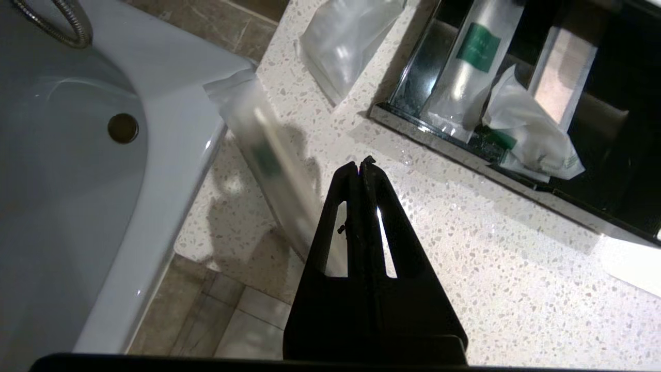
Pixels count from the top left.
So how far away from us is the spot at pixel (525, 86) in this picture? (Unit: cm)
25.3 cm
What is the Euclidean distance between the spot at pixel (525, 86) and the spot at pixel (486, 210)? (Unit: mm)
99 mm
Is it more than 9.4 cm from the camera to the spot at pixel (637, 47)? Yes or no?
yes
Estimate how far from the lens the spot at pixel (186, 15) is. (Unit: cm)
52.4 cm
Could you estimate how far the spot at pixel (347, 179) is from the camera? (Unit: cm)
12.0 cm
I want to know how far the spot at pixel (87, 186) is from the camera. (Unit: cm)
89.5 cm
